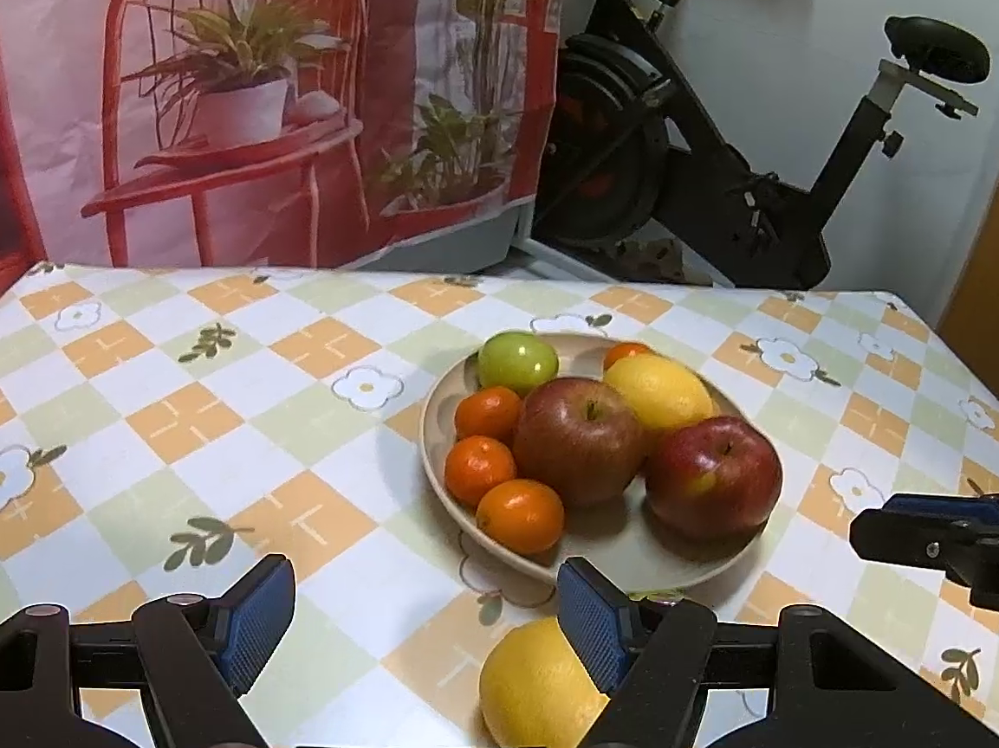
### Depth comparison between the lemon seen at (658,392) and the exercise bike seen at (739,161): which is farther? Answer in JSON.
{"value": "exercise bike"}

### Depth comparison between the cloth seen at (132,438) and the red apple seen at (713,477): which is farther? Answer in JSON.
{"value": "cloth"}

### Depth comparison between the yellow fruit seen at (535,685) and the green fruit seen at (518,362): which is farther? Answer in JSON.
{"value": "green fruit"}

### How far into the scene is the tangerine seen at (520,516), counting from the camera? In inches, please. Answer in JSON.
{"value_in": 11.2}

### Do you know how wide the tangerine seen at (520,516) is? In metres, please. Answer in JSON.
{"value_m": 0.040}

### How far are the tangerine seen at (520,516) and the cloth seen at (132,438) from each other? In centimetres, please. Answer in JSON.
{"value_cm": 23.0}

